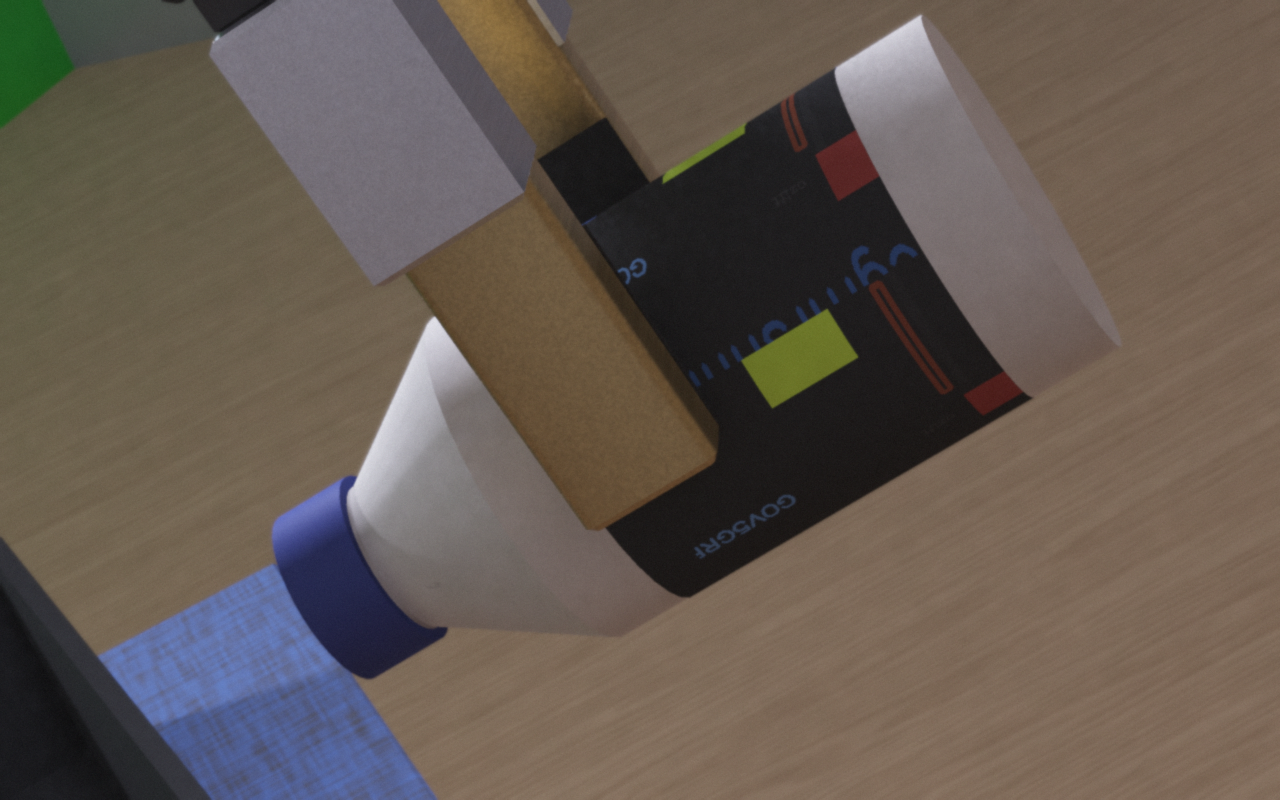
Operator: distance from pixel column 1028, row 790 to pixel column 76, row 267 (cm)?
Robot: 234.7 centimetres.
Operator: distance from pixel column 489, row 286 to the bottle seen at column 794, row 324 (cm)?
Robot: 4.6 centimetres.
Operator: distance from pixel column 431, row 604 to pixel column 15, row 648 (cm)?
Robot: 79.1 centimetres.
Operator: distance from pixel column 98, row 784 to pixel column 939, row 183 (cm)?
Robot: 85.2 centimetres.
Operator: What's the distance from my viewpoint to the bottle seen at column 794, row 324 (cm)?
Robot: 42.0 centimetres.
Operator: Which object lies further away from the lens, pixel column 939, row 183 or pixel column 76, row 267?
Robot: Pixel column 76, row 267.
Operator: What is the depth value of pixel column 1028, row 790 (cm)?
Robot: 221.3 centimetres.
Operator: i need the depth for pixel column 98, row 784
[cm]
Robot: 120.2 centimetres.
